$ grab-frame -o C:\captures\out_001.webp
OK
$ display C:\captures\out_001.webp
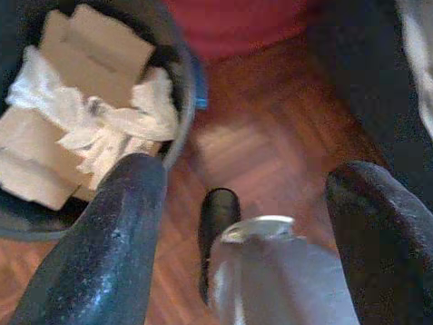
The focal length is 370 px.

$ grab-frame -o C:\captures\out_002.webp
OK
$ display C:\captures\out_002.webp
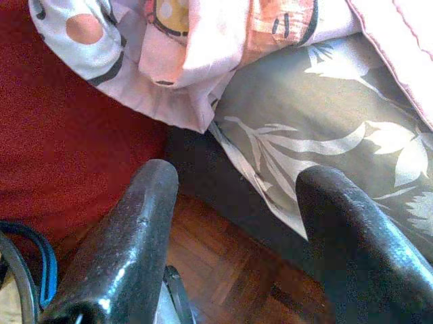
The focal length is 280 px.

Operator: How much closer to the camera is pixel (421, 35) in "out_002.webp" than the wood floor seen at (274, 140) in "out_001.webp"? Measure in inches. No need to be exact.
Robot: 16
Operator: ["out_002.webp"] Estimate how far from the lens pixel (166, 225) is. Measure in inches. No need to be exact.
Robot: 3
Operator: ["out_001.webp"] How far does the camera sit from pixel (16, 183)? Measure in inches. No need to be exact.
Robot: 17
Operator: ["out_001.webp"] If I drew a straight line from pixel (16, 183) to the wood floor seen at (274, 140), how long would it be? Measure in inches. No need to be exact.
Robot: 16
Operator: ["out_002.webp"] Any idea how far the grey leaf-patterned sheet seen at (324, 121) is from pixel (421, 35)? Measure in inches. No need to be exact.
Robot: 5
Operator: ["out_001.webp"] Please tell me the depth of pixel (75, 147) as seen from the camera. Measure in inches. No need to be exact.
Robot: 19
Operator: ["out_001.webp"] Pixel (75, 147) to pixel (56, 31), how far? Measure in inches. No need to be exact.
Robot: 6
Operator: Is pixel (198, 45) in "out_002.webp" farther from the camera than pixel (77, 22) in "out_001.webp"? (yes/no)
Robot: No
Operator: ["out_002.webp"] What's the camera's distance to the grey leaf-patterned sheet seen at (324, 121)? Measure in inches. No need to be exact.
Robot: 11
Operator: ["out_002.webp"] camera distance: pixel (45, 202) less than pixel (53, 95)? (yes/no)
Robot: No
